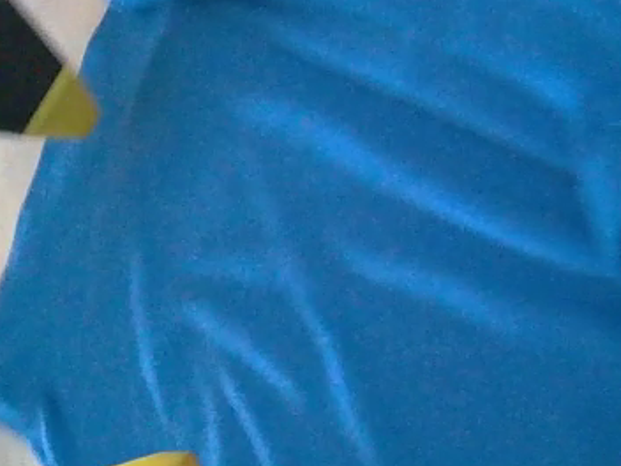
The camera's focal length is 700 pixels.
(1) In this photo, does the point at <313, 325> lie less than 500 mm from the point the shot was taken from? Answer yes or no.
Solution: yes
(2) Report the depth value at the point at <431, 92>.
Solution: 22.7 cm
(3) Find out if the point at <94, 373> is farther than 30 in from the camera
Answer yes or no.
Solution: no
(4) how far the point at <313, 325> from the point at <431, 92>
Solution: 9.1 cm
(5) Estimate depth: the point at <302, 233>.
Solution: 26.2 cm
